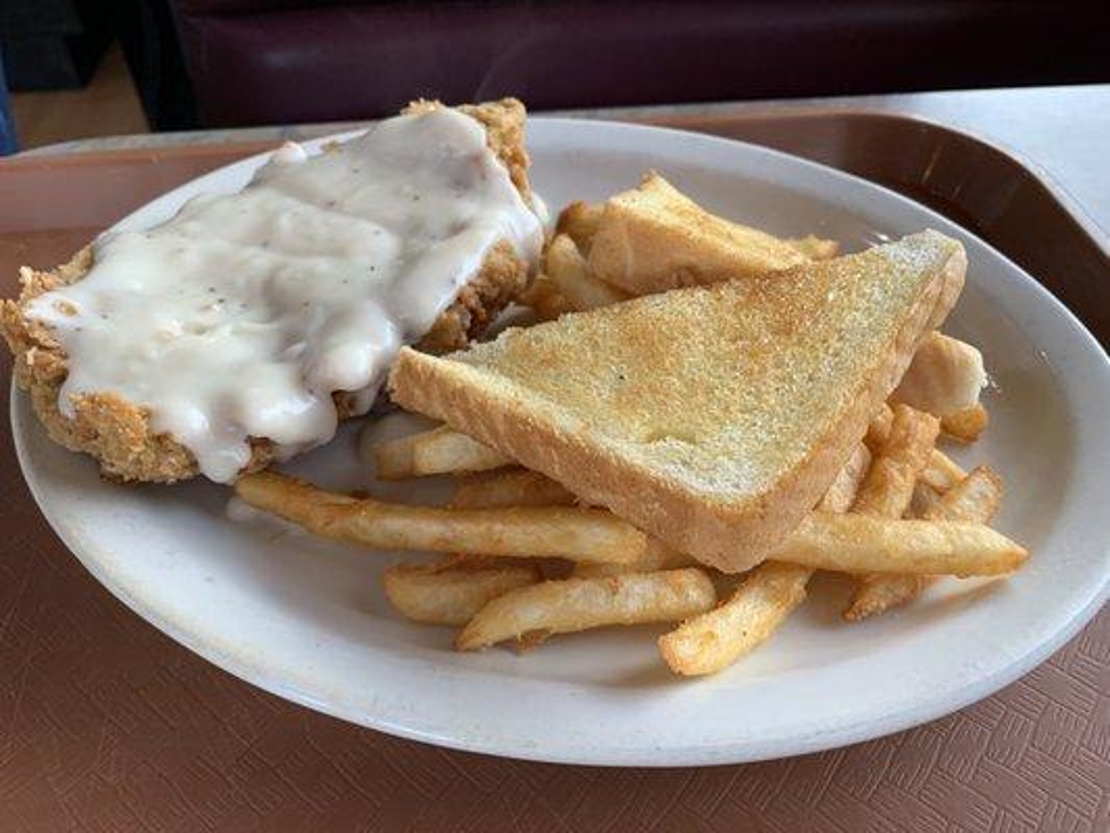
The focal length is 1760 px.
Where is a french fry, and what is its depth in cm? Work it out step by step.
Location: (448, 525)
Opposite edges: (236, 492), (644, 546)
Size in the image = √((644 − 236)² + (546 − 492)²) = 412 px
True size ≈ 9.5 cm
Depth = focal length × true size ÷ size in the image = 1760 × 9.5 ÷ 412 = 40.6 cm
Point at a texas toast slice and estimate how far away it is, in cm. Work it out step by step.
Location: (702, 394)
Opposite edges: (407, 407), (952, 303)
Size in the image = √((952 − 407)² + (407 − 303)²) = 555 px
True size ≈ 13.3 cm
Depth = focal length × true size ÷ size in the image = 1760 × 13.3 ÷ 555 = 42.2 cm
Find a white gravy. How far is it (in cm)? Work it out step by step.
Location: (288, 288)
Opposite edges: (59, 405), (505, 175)
Size in the image = √((505 − 59)² + (405 − 175)²) = 502 px
True size ≈ 12.9 cm
Depth = focal length × true size ÷ size in the image = 1760 × 12.9 ÷ 502 = 45.2 cm
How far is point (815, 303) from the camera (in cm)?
43.9
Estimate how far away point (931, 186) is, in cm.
59.7
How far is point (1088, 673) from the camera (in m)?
0.41
